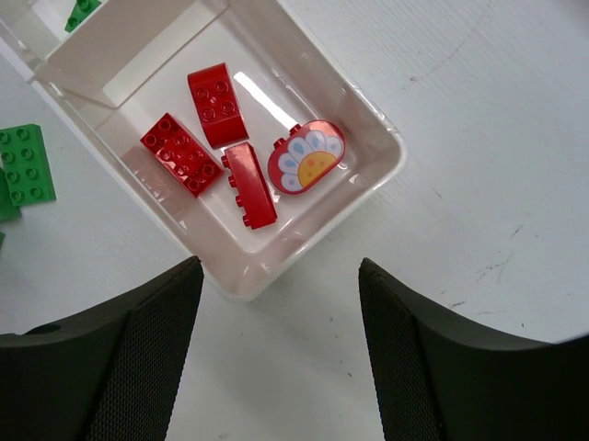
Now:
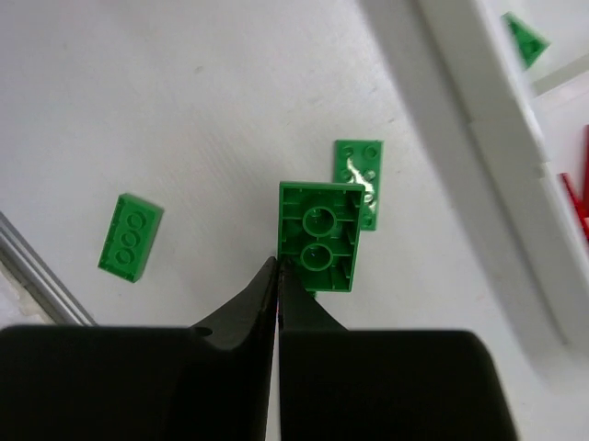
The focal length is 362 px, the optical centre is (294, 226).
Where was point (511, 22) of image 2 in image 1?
[83, 10]
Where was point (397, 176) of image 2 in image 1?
[61, 151]
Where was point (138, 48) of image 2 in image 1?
out of view
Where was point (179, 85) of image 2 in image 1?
out of view
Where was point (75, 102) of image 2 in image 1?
out of view
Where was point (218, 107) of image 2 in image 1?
out of view
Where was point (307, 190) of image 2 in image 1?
moved
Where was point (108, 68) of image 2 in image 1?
out of view
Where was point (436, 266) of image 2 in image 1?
[118, 220]
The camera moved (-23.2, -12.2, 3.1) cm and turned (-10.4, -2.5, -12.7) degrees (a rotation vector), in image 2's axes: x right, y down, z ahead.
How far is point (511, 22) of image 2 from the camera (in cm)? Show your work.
In image 1: (83, 10)
Lens distortion: small
With the camera's turn undone = (83, 10) rotated by (10.4, 2.5, 12.7) degrees = (140, -132)
Disparity in x = 140 - 511 = -371 px
Pixels from centre = 140 - 294 = -154 px
Depth = (focal length * move right - pixels from centre * move ahead) / disparity = (362 * (-23.2) - (-154) * 3.1) / (-371) = (-8398.4 - (-477.4)) / (-371) = -7921 / (-371) = 21.4 cm
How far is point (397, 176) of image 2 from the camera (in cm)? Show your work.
In image 1: (61, 151)
Lens distortion: small
With the camera's turn undone = (61, 151) rotated by (10.4, 2.5, 12.7) degrees = (98, 31)
Disparity in x = 98 - 397 = -299 px
Pixels from centre = 98 - 294 = -196 px
Depth = (focal length * move right - pixels from centre * move ahead) / disparity = (362 * (-23.2) - (-196) * 3.1) / (-299) = (-8398.4 - (-607.6)) / (-299) = -7790.8 / (-299) = 26.1 cm
